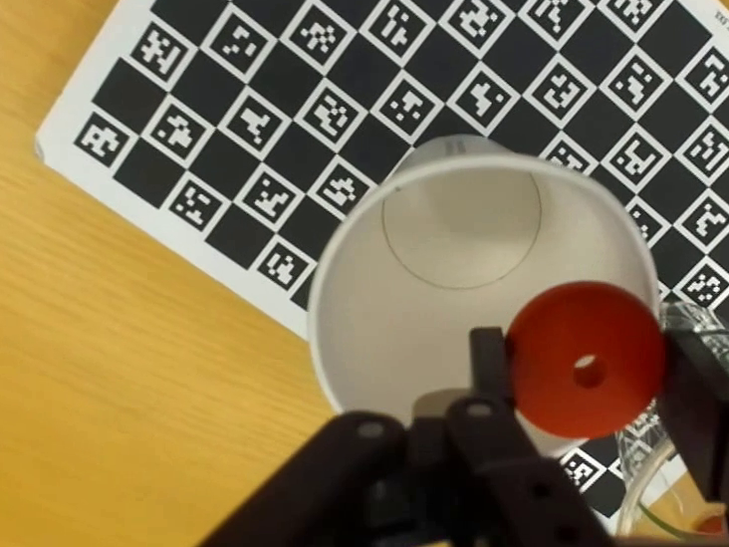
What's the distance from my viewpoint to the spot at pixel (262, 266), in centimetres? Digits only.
29.6

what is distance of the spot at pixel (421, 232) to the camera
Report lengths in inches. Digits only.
11.0

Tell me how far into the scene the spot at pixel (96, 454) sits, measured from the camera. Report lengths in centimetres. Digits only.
37.1

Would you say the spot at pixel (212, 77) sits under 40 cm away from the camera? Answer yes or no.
yes

